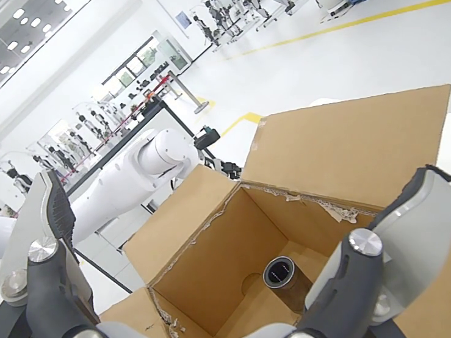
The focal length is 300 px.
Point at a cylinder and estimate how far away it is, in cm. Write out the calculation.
Pixel: (294, 287)
Edges: (277, 296), (302, 271)
Apparent size = sqrt((302 - 277)**2 + (296 - 271)**2) = 35 px
Real size ~ 4.7 cm
Depth = focal length * real size / apparent size = 300 * 4.7 / 35 = 40.3 cm
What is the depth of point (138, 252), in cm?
52.2
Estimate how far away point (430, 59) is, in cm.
175.1
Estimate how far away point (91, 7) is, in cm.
576.5
